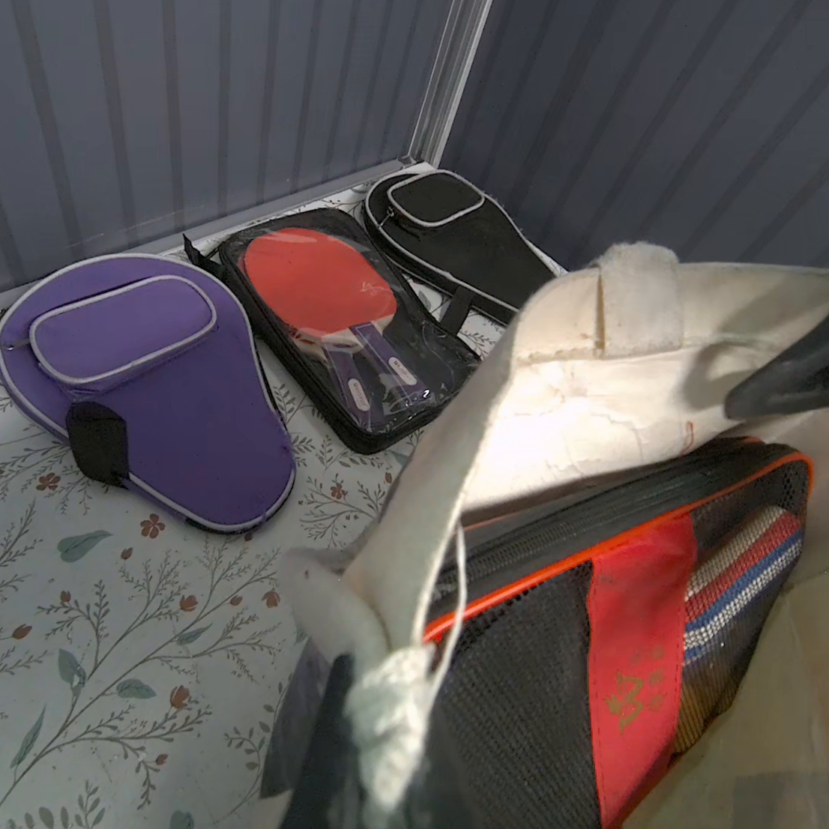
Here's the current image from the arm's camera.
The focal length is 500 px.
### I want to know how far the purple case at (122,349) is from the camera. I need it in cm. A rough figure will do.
Around 42 cm.

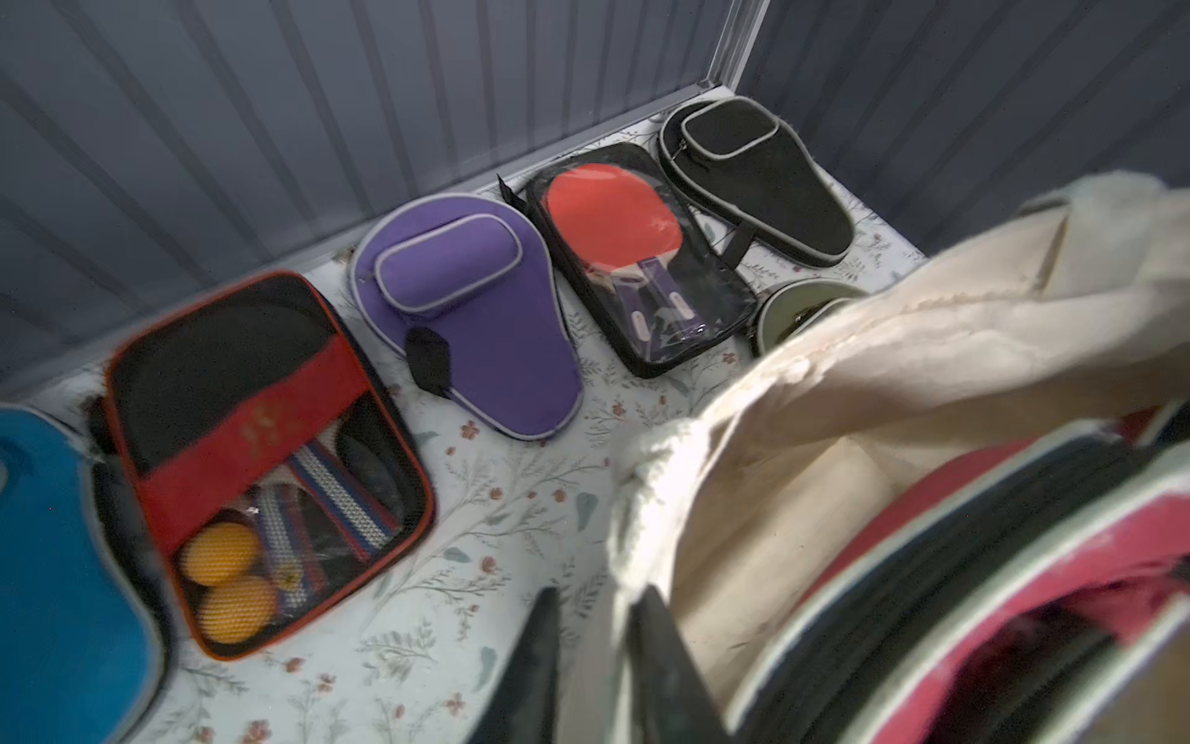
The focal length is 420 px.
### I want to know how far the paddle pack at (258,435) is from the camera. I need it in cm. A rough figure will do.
Around 32 cm.

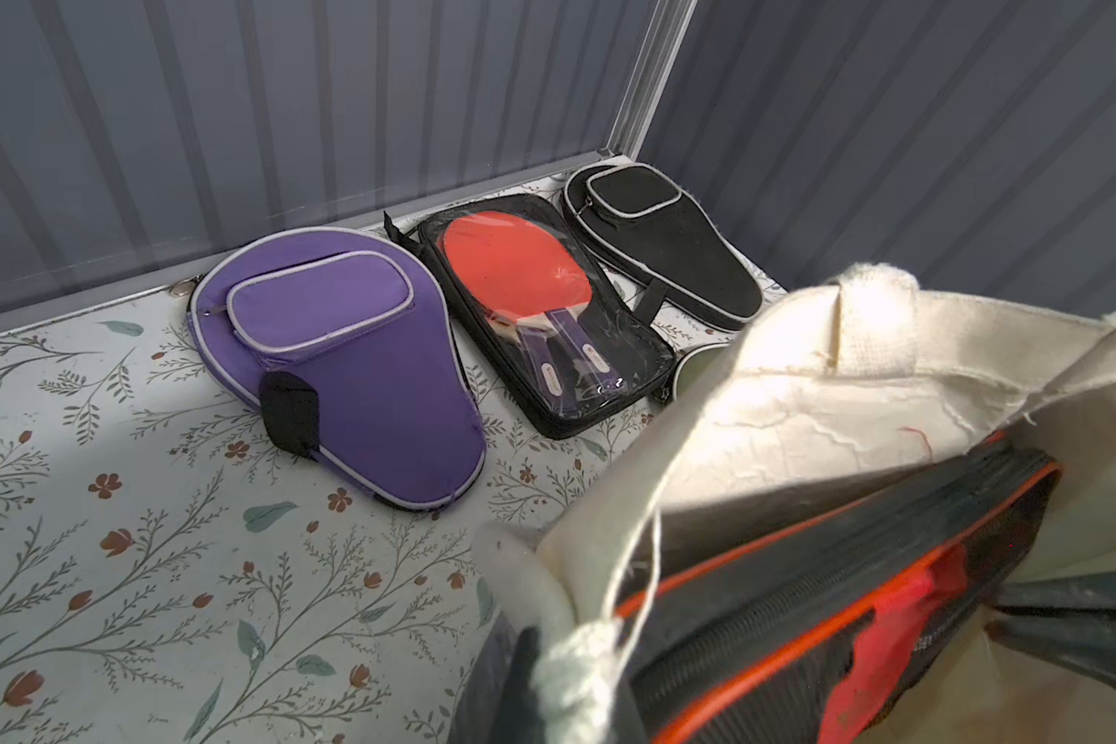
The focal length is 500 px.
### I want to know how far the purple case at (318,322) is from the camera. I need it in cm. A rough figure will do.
Around 42 cm.

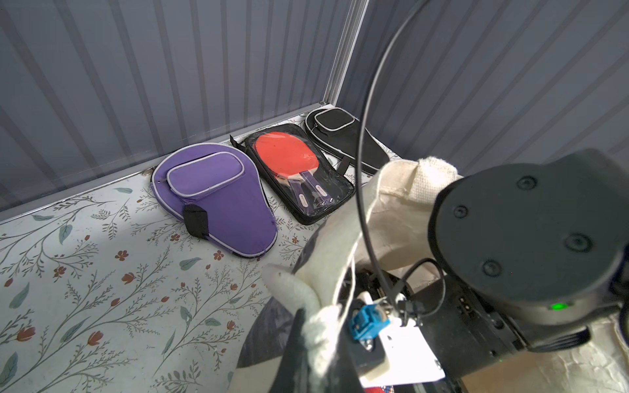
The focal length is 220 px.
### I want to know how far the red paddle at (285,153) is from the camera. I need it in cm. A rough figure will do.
Around 54 cm.

